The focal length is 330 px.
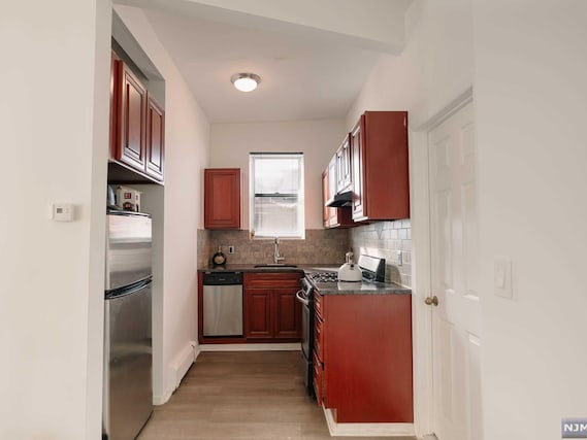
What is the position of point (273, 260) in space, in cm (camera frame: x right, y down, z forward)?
(-29, 58, 466)

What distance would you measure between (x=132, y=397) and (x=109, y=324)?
625mm

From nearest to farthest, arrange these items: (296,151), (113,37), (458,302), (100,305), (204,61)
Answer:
(100,305) → (458,302) → (113,37) → (204,61) → (296,151)

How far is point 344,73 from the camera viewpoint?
3375 mm

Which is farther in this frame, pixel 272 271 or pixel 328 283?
pixel 272 271

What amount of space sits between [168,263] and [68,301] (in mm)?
1404

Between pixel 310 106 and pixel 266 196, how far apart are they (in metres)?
1.40

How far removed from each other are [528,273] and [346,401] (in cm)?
164

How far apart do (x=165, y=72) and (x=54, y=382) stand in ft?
8.14

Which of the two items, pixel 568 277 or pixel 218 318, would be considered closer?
pixel 568 277

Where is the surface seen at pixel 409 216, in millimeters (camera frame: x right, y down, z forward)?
(810, -22, 2339)

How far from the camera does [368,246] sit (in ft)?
11.6

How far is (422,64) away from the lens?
7.06 ft

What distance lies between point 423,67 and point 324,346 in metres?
1.98

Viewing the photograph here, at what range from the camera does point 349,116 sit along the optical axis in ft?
14.5

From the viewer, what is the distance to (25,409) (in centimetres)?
144

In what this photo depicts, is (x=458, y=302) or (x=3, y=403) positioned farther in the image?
(x=458, y=302)

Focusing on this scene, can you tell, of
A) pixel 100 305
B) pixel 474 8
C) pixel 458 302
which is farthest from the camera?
pixel 458 302

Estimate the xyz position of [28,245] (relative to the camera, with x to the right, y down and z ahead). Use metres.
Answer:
(-1.23, 0.12, 1.46)

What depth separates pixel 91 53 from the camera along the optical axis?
1.53m

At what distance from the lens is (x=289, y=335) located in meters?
4.06

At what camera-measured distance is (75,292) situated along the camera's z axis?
1476 mm

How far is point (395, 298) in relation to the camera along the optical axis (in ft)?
7.63
